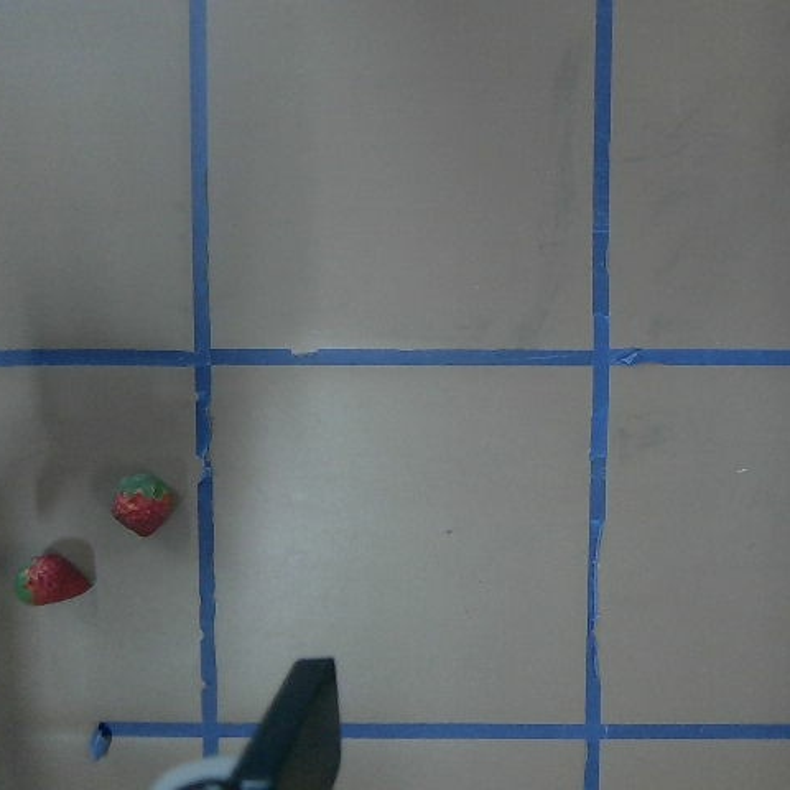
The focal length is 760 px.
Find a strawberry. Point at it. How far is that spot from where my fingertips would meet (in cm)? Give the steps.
Where the fingertips would meet: at (565, 672), depth ~ 16.0 cm
Strawberry: at (50, 580), depth ~ 44.8 cm
Forward = object depth - fingertip depth = 44.8 - 16.0 = 28.8 cm
Right of the fingertips ~ -28.2 cm
Down from the fingertips ~ 5.0 cm
Distance = sqrt(forward**2 + right**2 + down**2) = sqrt(28.8**2 + (-28.2)**2 + 5.0**2) = 40.6 cm
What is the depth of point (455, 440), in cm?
46.9
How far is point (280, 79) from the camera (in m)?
0.453
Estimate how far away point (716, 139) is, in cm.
45.6
